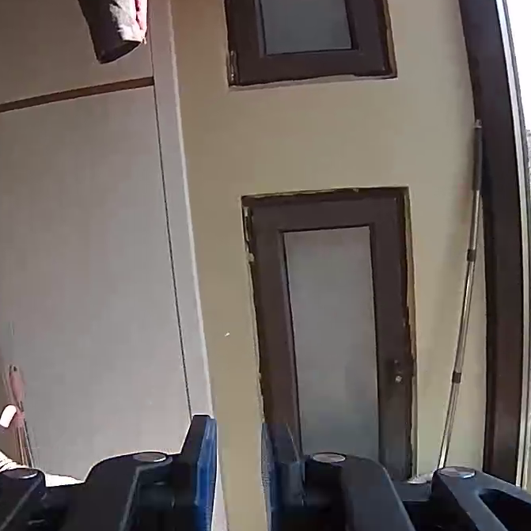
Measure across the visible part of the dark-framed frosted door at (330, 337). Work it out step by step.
Physical size ≈ 41.1 cm
Opposite edges: (259, 341), (409, 333)
Size in pixels = √((409 − 259)² + (341 − 333)²) = 150 px
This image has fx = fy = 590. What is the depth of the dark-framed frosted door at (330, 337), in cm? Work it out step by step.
Depth = focal length × physical size ÷ size in pixels = 590 × 41.1 ÷ 150 = 161.7 cm
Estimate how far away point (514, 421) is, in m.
1.49
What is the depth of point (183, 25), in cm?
148.9
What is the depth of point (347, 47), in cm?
146.3
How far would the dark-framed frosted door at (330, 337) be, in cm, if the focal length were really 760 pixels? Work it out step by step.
Depth = focal length × physical size ÷ size in pixels = 760 × 41.1 ÷ 150 = 208.2 cm
